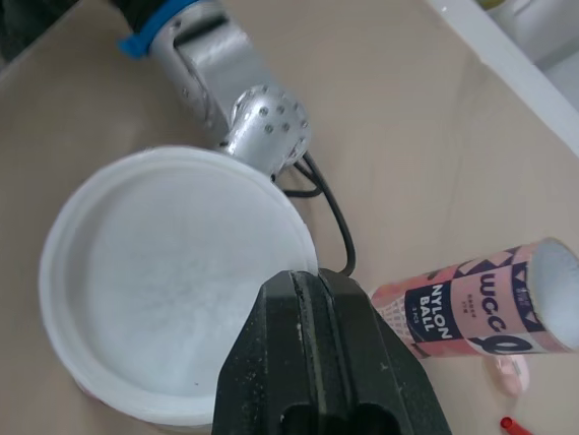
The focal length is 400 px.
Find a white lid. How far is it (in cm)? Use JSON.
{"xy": [170, 275], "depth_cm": 10.9}
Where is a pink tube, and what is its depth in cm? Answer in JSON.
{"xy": [484, 306], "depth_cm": 23.9}
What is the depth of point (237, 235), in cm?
11.1
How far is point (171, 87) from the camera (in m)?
0.30
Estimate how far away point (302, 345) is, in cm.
6.4
